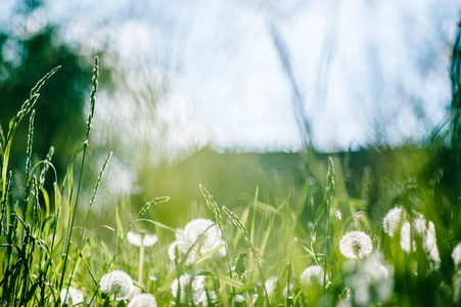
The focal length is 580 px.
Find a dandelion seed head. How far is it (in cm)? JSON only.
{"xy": [202, 234], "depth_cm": 59.6}
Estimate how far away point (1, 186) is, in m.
0.60
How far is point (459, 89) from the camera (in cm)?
55.5
